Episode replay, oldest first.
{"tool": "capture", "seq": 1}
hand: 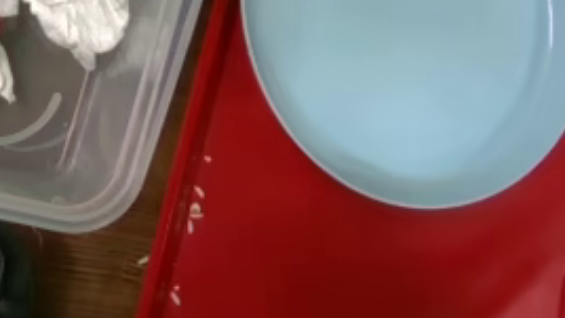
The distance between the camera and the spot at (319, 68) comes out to 319 mm.
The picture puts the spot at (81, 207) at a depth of 270 mm.
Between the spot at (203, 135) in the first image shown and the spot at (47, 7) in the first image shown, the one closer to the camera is the spot at (47, 7) in the first image shown.
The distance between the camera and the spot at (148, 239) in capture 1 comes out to 292 mm.
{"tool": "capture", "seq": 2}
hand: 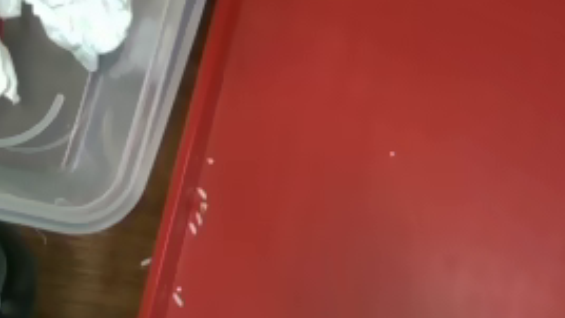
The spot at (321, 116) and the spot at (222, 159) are 52 mm apart.
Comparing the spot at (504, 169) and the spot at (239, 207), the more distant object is the spot at (504, 169).
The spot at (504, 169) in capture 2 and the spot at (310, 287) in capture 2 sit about 120 mm from each other.
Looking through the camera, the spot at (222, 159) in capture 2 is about 302 mm away.
